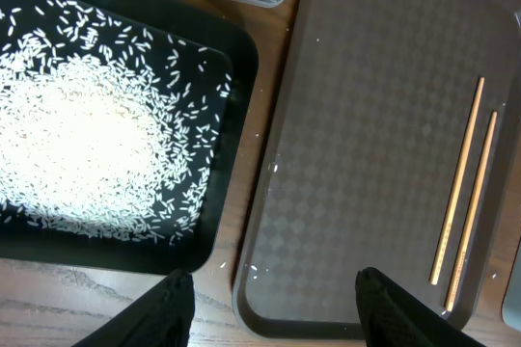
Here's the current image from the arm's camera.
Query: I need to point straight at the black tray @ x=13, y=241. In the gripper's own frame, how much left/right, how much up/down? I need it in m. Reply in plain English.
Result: To line the gripper up with the black tray @ x=13, y=241 in its own frame, it should move 0.175 metres left and 0.061 metres down.
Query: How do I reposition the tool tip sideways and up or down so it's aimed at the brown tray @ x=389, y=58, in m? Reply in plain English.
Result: Move the gripper 0.116 metres right and 0.039 metres up.
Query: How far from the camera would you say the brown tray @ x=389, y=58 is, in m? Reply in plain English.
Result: That's 0.308 metres.
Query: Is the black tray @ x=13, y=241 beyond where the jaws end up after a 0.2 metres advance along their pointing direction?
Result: no
